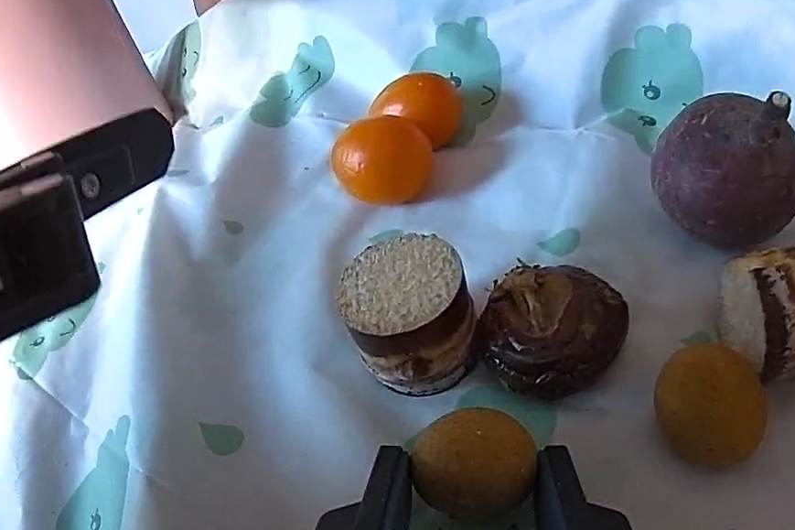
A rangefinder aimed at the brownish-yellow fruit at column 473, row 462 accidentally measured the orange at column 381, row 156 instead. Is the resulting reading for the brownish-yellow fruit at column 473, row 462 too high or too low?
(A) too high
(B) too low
A
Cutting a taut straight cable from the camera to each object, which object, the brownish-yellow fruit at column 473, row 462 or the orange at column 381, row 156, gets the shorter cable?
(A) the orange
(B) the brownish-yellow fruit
B
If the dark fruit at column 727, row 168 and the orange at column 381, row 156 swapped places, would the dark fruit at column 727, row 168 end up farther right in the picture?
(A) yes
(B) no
B
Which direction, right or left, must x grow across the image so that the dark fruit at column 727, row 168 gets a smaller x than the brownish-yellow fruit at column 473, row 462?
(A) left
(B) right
A
